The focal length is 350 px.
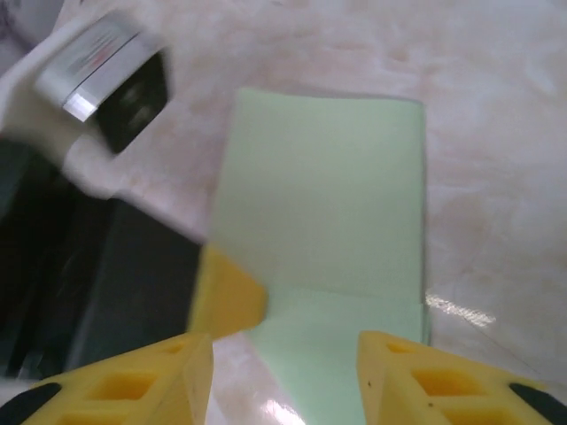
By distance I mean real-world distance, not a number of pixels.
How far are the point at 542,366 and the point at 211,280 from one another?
4.88 inches

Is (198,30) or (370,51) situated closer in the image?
(370,51)

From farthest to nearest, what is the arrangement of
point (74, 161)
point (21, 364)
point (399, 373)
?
point (74, 161)
point (21, 364)
point (399, 373)

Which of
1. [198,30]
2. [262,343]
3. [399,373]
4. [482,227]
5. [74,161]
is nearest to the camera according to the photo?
[399,373]

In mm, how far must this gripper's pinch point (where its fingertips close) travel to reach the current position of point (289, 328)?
93

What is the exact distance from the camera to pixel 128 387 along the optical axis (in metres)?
0.072

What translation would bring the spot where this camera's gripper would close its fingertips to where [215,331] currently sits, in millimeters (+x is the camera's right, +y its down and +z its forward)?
(-24, 4, 27)

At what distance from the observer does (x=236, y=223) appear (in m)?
0.221

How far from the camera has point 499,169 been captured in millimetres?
150

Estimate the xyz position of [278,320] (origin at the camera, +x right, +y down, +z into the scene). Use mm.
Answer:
(-3, 56, 188)

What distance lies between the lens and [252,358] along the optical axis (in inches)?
7.49

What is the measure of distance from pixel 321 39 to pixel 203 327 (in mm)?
193

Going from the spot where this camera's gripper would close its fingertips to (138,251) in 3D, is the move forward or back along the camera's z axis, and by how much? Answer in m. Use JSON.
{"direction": "forward", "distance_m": 0.019}

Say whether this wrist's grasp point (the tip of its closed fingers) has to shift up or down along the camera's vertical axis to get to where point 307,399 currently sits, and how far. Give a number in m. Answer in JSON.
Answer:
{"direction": "down", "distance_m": 0.054}

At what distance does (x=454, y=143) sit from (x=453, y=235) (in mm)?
44

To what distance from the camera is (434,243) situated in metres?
0.157

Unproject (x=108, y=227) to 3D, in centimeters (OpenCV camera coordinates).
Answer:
(-5.7, 0.4, 11.2)

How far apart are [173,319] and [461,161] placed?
0.139 m

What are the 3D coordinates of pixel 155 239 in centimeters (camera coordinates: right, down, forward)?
(-4.3, 0.8, 11.6)

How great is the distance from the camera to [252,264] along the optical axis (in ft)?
0.681

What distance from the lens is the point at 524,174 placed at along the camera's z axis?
145 millimetres

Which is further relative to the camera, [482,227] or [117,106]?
[482,227]

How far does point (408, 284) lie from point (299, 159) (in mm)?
95

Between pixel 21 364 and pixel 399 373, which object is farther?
pixel 21 364

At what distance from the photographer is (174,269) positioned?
0.115 metres

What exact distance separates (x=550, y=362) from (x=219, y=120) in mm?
231

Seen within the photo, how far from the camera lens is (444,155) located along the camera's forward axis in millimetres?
164
